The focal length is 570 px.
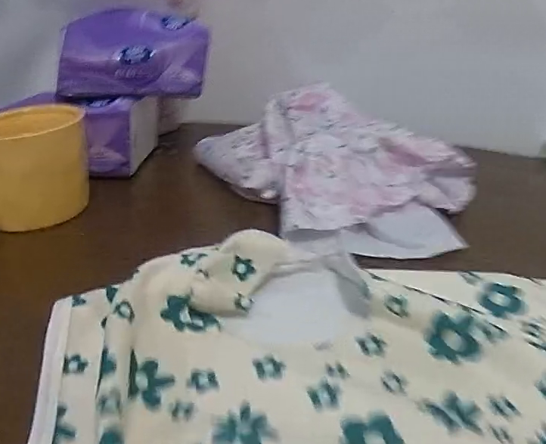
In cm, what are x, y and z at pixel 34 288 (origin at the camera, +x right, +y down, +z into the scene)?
(-15.5, 3.7, 34.0)

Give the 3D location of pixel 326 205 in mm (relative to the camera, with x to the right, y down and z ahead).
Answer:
(40, -13, 422)

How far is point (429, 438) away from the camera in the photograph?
0.769 ft

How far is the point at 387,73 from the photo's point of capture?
70.7 cm

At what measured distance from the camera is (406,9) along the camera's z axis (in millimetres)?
671

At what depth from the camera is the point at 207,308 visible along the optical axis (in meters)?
0.31

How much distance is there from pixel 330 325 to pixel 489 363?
9.3 centimetres

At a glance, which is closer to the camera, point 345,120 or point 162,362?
point 162,362

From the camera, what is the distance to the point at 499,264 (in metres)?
0.41

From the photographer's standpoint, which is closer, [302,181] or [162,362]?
[162,362]

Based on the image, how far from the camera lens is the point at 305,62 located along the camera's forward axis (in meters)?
0.70

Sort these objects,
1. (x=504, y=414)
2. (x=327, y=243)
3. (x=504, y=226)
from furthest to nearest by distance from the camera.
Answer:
1. (x=504, y=226)
2. (x=327, y=243)
3. (x=504, y=414)

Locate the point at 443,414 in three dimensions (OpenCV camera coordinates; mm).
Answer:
(81, 91, 249)

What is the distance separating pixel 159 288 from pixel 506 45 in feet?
1.95

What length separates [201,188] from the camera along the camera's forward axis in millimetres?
497

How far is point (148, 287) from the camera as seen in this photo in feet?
0.98

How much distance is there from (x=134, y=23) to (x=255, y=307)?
0.31 metres

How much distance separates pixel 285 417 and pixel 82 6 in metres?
0.42

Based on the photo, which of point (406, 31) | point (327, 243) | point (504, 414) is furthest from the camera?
point (406, 31)

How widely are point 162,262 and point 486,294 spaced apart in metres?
0.20

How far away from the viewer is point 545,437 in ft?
0.77

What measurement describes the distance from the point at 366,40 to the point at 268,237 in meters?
0.45

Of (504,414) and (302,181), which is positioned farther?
(302,181)
